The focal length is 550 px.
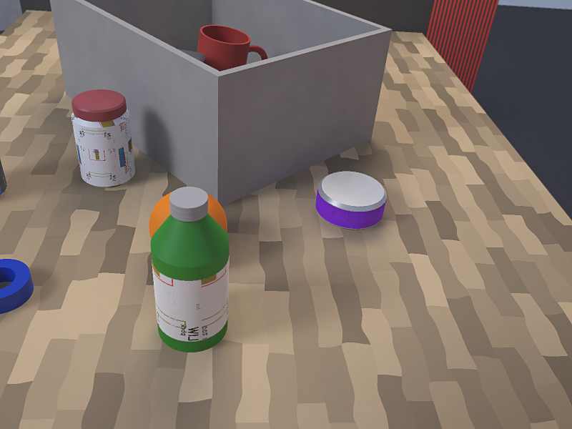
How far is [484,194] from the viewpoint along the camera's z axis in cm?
74.7

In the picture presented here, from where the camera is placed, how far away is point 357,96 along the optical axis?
76.8 cm

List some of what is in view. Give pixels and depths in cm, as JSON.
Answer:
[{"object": "bottle", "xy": [191, 274], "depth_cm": 43.7}, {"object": "jar", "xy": [103, 138], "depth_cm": 64.3}, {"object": "can", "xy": [350, 200], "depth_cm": 64.7}]

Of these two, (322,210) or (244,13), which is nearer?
(322,210)

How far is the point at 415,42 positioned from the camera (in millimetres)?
1245

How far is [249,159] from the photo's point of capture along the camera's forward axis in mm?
671

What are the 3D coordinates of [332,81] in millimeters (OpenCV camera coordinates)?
(61, -173, 713)

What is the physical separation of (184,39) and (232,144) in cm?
44.3

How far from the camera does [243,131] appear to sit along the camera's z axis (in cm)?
63.9

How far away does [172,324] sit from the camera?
0.47 metres

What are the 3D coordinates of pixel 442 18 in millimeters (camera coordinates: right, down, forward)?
(668, -832, 2329)

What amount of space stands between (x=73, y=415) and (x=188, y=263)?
15.2cm

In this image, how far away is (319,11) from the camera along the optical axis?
818 millimetres

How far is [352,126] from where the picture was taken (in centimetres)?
79.7

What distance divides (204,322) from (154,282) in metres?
0.05

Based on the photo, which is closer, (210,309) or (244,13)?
(210,309)

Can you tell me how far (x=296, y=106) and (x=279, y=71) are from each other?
0.206 ft
